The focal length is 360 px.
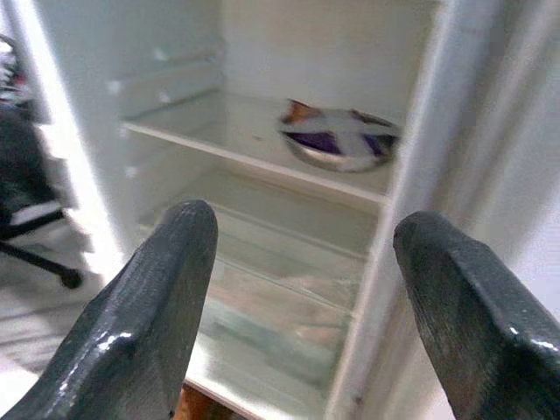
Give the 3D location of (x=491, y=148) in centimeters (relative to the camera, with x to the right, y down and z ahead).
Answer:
(11.1, -3.1, 18.5)

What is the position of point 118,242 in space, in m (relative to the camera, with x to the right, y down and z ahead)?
(-0.262, 0.059, 0.574)

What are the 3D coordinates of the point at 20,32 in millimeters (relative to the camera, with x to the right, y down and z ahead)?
(-276, -185, 377)

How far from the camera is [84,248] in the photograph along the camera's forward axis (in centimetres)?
53.0

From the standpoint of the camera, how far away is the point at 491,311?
0.060 meters

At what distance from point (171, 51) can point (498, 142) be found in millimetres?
509

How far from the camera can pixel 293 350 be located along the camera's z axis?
1.898 feet

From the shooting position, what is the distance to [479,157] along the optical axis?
0.624 feet

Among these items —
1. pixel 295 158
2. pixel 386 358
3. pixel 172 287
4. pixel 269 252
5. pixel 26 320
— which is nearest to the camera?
pixel 172 287

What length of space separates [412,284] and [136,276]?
68mm

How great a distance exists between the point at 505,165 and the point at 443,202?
40 millimetres

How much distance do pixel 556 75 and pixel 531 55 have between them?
14mm

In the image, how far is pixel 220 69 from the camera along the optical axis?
666mm

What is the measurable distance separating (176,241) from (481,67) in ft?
0.576

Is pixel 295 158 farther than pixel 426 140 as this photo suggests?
Yes

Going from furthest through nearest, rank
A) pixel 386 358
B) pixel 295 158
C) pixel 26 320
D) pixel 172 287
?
pixel 26 320
pixel 295 158
pixel 386 358
pixel 172 287

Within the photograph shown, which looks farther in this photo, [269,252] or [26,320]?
[26,320]

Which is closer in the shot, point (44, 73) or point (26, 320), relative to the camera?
point (44, 73)

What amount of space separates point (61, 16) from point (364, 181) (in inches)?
15.37

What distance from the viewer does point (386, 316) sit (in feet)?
0.940

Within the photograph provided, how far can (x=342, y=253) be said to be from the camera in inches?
23.43

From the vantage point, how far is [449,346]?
7.2cm

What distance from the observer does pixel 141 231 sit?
61.3 centimetres
